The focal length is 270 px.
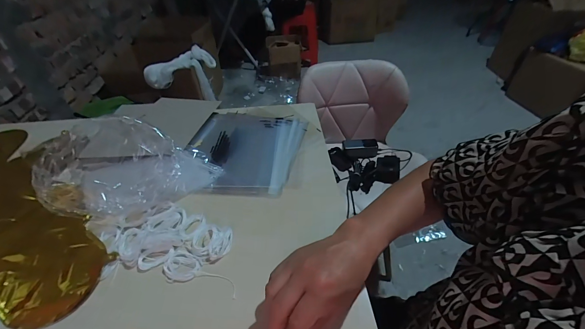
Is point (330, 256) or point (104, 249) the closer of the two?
point (330, 256)

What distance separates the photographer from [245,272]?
0.347 m

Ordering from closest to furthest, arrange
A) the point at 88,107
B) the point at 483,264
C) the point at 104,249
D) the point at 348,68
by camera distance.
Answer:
the point at 483,264 < the point at 104,249 < the point at 348,68 < the point at 88,107

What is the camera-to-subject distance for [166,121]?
63.6 centimetres

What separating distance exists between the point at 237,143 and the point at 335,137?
2.075ft

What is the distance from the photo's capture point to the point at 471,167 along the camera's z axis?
31.0cm

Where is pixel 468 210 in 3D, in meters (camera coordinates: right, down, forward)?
(0.205, 0.054, 0.309)

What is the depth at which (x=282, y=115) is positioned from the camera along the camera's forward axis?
620 millimetres

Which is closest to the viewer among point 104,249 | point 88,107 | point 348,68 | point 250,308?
point 250,308

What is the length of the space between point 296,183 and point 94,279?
30.6 cm

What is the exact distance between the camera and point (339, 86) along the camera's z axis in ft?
3.320

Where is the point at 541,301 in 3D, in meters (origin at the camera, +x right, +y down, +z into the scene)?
(0.171, 0.094, 0.183)

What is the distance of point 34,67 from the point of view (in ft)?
3.645

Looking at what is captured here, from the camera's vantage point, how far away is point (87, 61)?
138.1 cm

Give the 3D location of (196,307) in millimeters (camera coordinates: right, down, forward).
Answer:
(-116, 173, 321)

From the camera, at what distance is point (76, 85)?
4.340 ft

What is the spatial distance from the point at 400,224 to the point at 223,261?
23.6 cm

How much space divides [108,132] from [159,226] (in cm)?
17.0

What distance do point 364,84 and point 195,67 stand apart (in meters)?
0.993

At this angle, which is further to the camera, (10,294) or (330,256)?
(10,294)

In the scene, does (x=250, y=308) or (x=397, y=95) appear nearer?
(x=250, y=308)

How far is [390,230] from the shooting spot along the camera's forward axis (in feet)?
1.042

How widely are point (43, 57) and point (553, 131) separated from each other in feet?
5.450
